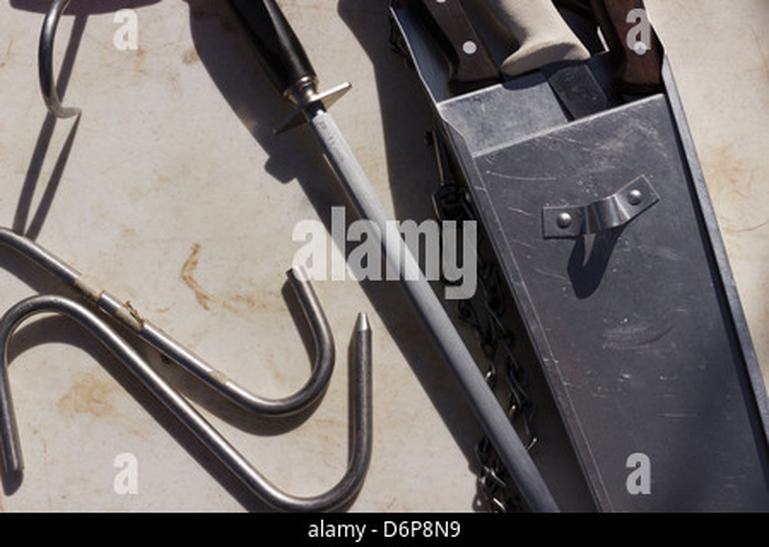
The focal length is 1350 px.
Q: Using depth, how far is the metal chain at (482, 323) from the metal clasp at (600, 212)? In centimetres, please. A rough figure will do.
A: Straight line: 10 cm.
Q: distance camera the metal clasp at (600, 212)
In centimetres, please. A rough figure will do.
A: I'd estimate 68 cm.
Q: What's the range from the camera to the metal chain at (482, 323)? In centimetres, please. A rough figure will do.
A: I'd estimate 73 cm.
